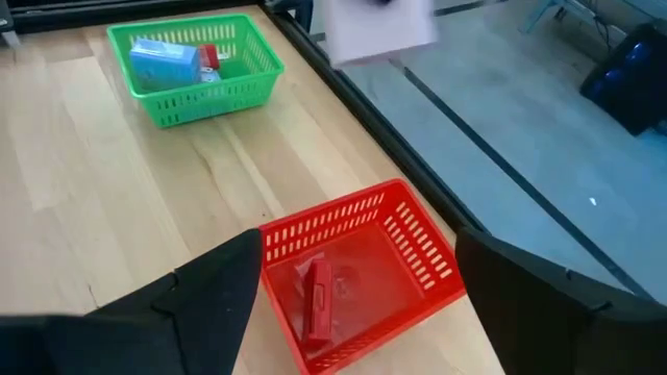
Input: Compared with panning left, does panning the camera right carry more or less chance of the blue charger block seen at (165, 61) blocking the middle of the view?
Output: Less.
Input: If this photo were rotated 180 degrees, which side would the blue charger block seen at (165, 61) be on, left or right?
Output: Right.
